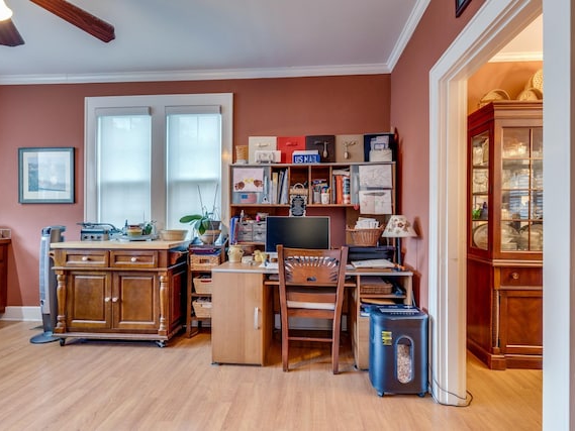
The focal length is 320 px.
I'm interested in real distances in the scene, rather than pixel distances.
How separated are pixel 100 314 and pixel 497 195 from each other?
11.3ft

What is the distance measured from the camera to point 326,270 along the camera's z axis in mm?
2283

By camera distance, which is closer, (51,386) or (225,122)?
(51,386)

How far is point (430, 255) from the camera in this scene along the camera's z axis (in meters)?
2.07

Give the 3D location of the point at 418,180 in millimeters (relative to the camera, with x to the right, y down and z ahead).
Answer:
(974, -263, 2378)

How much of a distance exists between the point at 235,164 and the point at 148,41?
1.28 meters

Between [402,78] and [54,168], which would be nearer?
[402,78]

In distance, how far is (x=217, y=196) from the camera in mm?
3397

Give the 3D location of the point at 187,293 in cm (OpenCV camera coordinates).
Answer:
(-97, 76, 310)

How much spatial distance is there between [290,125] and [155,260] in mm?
1855

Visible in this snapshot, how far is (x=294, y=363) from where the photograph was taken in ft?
8.28

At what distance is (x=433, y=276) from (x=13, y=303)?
167 inches

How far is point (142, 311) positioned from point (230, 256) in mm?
926

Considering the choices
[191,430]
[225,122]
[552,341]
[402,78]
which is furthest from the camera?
[225,122]

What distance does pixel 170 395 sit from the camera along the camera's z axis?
2.06 m

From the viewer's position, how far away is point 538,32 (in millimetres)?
2431

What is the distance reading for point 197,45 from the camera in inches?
112

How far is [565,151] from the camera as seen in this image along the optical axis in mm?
954

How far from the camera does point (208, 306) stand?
2997mm

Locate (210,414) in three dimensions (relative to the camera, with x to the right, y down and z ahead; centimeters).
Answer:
(-45, 116, 186)

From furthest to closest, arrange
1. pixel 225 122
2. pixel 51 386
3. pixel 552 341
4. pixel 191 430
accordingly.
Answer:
pixel 225 122, pixel 51 386, pixel 191 430, pixel 552 341

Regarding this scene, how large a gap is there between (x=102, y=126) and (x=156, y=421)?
9.79 feet

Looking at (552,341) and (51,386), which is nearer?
(552,341)
